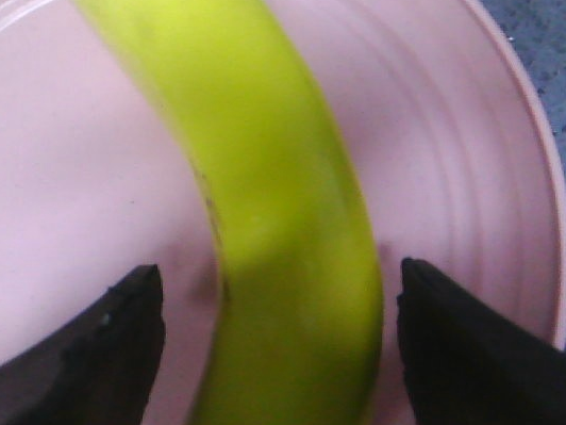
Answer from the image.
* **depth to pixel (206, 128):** 130 mm
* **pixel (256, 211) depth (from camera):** 128 mm
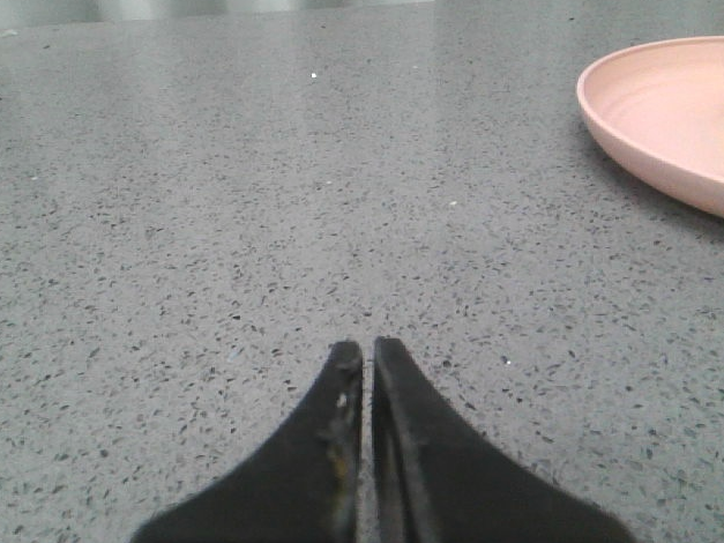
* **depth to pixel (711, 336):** 182 mm
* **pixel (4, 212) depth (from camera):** 270 mm
